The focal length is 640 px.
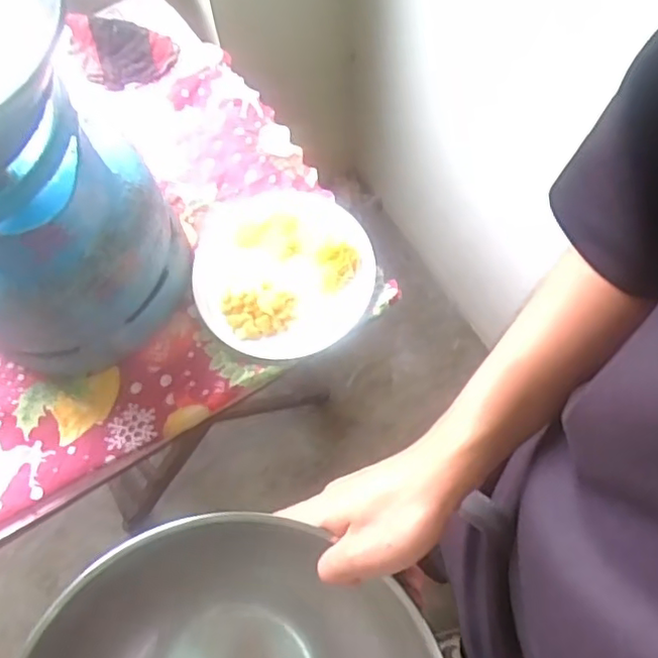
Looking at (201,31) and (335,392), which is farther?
(335,392)

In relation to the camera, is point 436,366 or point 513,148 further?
point 436,366

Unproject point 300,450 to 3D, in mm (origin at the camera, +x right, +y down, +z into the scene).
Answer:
(-56, 237, 1239)

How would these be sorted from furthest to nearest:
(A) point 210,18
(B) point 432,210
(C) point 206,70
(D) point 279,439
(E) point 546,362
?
(B) point 432,210
(D) point 279,439
(A) point 210,18
(C) point 206,70
(E) point 546,362

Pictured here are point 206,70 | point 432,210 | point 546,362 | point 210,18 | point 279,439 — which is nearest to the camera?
point 546,362

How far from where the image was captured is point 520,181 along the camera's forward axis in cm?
92.8

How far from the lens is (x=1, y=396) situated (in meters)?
0.730

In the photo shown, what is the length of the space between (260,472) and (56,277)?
0.723m

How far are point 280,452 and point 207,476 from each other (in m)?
0.148

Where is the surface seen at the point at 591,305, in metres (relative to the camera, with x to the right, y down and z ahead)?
(0.144, -0.013, 0.348)

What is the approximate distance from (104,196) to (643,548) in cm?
52.9

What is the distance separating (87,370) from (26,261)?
0.697ft

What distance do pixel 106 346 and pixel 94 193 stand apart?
17.4cm

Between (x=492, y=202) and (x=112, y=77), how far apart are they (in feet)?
2.036

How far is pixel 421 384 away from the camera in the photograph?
4.337 ft

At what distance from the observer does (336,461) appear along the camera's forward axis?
1211 mm

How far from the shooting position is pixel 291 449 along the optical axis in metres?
1.238

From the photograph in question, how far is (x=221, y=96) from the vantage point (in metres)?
0.870

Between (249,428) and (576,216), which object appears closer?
(576,216)

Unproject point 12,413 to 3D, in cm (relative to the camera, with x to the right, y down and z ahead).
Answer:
(-35.7, 9.5, 71.7)

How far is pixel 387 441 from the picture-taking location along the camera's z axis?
1.252 m

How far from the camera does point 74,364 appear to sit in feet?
2.344

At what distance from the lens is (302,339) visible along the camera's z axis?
71.4cm
